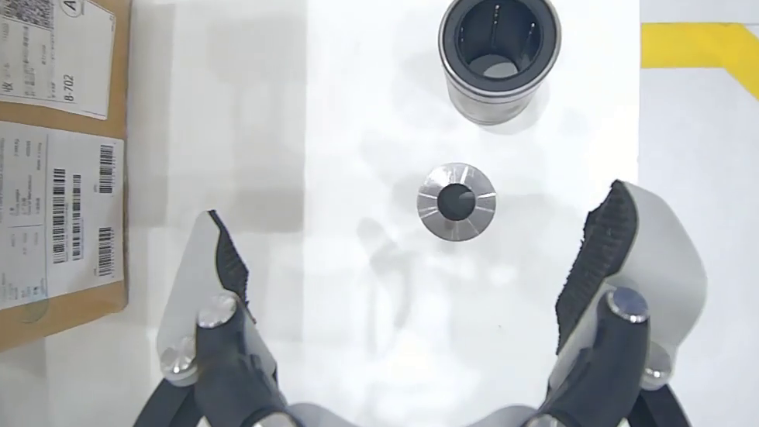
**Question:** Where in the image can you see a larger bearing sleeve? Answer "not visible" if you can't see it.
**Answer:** column 498, row 49

